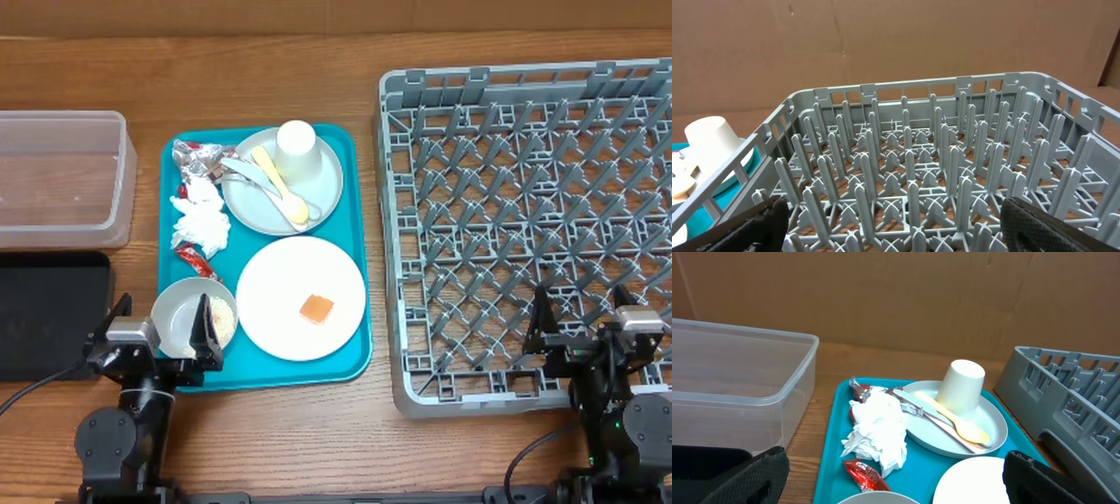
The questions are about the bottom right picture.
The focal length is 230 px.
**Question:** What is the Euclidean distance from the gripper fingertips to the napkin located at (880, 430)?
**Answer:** 19.2 cm

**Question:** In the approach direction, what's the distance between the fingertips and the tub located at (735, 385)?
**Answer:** 27.6 cm

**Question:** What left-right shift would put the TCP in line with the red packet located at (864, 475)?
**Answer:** Left: 3.5 cm

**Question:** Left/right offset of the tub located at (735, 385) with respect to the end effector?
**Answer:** Left: 28.1 cm

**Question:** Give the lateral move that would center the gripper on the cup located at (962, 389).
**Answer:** Right: 10.6 cm

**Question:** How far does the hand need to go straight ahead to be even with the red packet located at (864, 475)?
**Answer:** 11.2 cm

